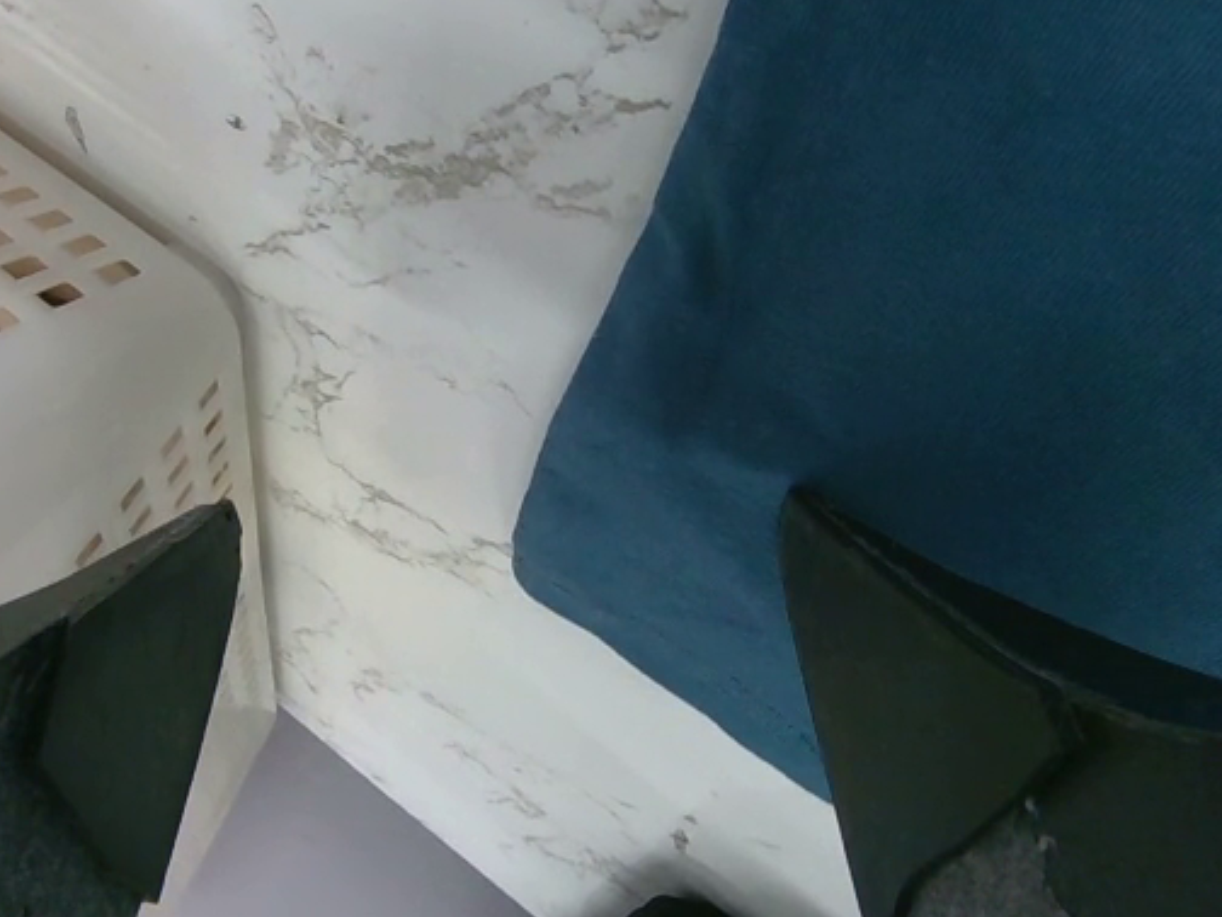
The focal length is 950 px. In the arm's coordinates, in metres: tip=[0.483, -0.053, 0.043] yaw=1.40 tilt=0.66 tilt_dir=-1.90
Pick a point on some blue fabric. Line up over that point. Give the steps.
Blue fabric: at (954, 272)
Spot straight below the gripper: (593, 427)
Error right in the image ≈ 0.045 m
Error up in the image ≈ 0.052 m
Image right, in the arm's axes = (cos(yaw), sin(yaw)) = (cos(1.40), sin(1.40)) = (0.170, 0.985)
Image up, in the arm's axes = (-sin(yaw), cos(yaw)) = (-0.985, 0.170)
Move = error right × image right + error up × image up = 0.045 × (0.170, 0.985) + 0.052 × (-0.985, 0.170) = (-0.044, 0.053) m
New position = tip + move = (0.483, -0.053) + (-0.044, 0.053) = (0.439, 0.000) m
Distance to move = √((-0.044)² + 0.053²) = 0.069 m
Lined up before the move (within 0.02 m)? 0.069 ≥ 0.02, so no
